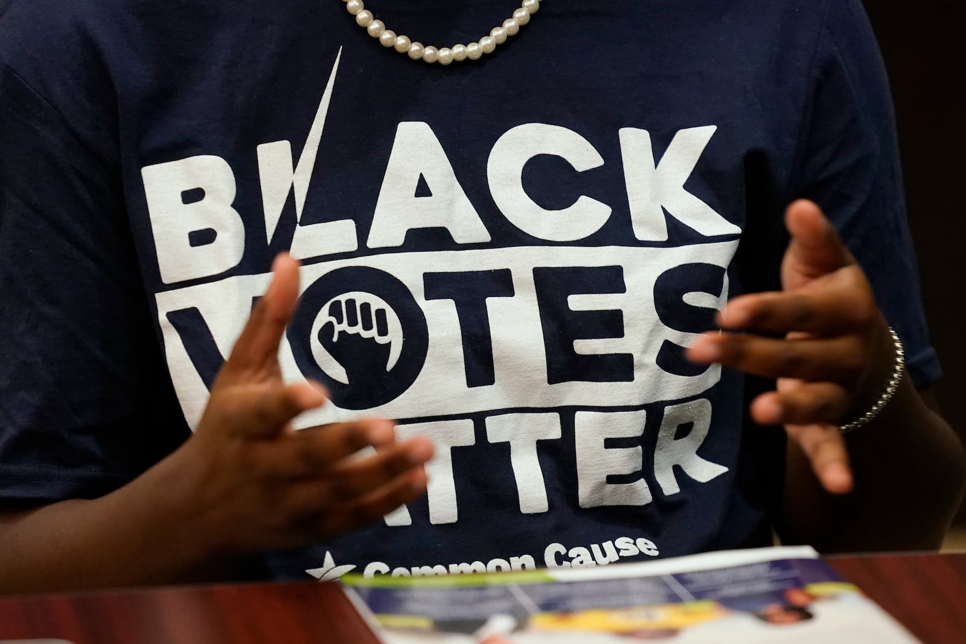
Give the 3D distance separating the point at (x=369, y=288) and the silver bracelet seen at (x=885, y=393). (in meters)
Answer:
Approximately 0.241 meters
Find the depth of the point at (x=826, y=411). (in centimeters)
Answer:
Approximately 61.9 centimeters
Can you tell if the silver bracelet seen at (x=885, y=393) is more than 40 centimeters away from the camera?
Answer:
Yep
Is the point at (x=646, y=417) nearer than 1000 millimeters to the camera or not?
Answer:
Yep
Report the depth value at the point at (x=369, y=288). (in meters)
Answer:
Approximately 0.711 meters
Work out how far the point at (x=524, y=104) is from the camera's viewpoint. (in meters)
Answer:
Approximately 0.731 meters
